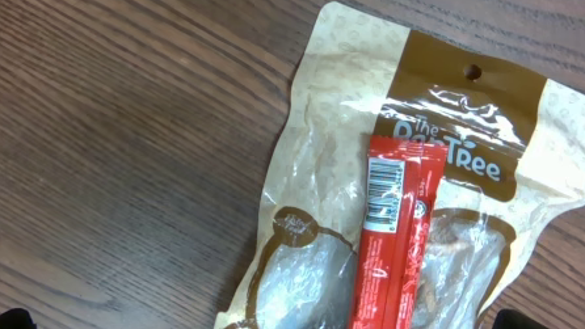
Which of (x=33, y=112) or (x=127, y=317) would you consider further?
(x=127, y=317)

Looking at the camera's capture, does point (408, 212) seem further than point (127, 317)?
No

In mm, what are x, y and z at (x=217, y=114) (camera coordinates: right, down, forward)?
(-39, -26, 218)

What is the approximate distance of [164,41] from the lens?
0.690ft

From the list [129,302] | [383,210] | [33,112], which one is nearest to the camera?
[383,210]

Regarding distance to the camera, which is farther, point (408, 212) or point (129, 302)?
point (129, 302)

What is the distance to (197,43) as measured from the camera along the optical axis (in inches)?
8.32

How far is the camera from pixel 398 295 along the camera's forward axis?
0.20m

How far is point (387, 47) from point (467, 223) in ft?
0.30

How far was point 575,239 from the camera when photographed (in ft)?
0.78

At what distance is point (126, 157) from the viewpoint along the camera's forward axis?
22.0 centimetres

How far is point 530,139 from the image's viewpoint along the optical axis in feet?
0.68

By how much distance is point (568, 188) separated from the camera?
0.21 meters

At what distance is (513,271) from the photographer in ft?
0.74

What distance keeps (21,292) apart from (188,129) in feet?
0.46

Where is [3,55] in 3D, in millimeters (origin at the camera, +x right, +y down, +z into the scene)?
(-149, -56, 208)

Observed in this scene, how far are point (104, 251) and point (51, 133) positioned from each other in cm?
7.0

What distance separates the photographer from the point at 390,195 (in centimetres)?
19.2

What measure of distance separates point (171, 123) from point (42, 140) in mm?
71

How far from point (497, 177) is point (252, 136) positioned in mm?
118

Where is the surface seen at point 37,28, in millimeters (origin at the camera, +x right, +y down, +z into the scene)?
(-129, -69, 206)

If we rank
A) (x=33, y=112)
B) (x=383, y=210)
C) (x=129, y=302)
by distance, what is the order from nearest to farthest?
(x=383, y=210) → (x=33, y=112) → (x=129, y=302)

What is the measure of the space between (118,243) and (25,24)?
123mm
